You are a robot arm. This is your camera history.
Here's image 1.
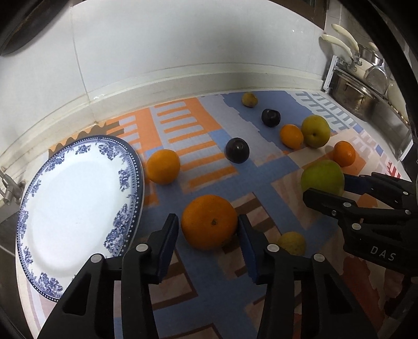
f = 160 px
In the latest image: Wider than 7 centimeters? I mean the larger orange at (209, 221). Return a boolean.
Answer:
False
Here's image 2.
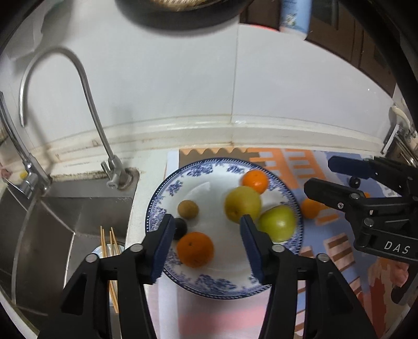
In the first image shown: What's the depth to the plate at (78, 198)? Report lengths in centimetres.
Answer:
Approximately 13.6 centimeters
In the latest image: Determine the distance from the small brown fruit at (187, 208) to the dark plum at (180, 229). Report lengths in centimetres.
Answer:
Approximately 2.9 centimeters
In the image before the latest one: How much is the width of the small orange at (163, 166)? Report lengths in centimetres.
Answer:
Approximately 3.3 centimeters
